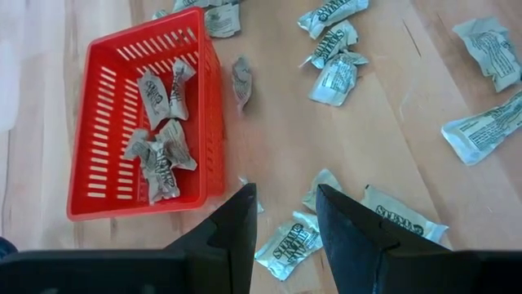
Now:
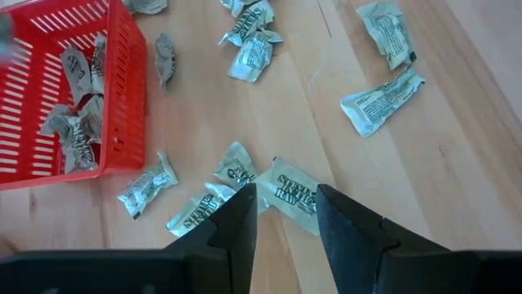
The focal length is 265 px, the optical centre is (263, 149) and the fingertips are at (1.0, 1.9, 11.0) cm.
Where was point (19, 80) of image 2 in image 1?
[105, 107]
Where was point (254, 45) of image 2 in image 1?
[339, 68]
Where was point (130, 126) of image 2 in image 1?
[215, 153]
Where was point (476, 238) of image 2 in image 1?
out of view
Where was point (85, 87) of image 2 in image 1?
[162, 112]
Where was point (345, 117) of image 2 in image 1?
[446, 144]
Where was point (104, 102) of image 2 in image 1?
[193, 128]
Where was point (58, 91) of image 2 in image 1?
[136, 115]
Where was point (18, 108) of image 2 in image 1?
[105, 134]
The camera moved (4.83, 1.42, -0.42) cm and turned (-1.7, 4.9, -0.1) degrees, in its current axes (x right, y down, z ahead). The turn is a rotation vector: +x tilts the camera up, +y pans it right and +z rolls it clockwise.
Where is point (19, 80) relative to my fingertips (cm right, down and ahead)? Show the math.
Match in image 1: (105, 107)
Lens distortion: small
Corrected for the turn = (105, 107) rotated by (1.7, -4.9, 0.1) degrees = (72, 96)
Shift in x = 72 - 19 = 53 px
Pixels from centre = 72 - 263 = -191 px
Depth = (focal length * move right - pixels from centre * move ahead) / shift = (265 * 4.83 - (-191) * (-0.42)) / 53 = (1279.95 - 80.22) / 53 = 1199.73 / 53 = 22.6 cm
Right of the camera: about -21.1 cm
Down from the camera: about -6.0 cm
Offset = (right, down, depth) - fingertips = (-21.1, -6.0, 22.6) - (1.0, 1.9, 11.0) = (-22.1, -7.9, 11.6) cm
Between the fingers? no
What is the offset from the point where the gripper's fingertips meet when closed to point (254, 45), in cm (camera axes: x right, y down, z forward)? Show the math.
Match in image 1: (339, 68)
Lens distortion: small
Corrected for the turn = (339, 68) rotated by (1.7, -4.9, 0.1) degrees = (316, 61)
Shift in x = 316 - 254 = 62 px
Pixels from centre = 316 - 263 = 53 px
Depth = (focal length * move right - pixels from centre * move ahead) / shift = (265 * 4.83 - 53 * (-0.42)) / 62 = (1279.95 - (-22.26)) / 62 = 1302.21 / 62 = 21.0 cm
Right of the camera = (x - centre x) * depth / focal length = (254 - 263) * 21.0 / 265 = -0.7 cm
Down from the camera = (y - centre y) * depth / focal length = (45 - 149) * 21.0 / 265 = -8.2 cm
Offset = (right, down, depth) - fingertips = (-0.7, -8.2, 21.0) - (1.0, 1.9, 11.0) = (-1.7, -10.1, 10.0) cm
Between the fingers? no
